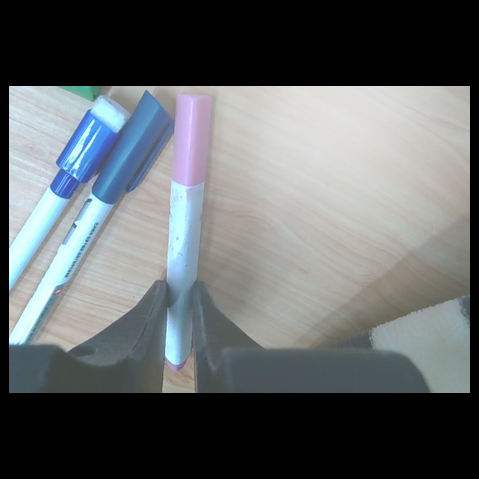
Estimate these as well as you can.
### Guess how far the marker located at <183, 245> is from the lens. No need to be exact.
129mm

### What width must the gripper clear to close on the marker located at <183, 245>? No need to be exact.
13mm

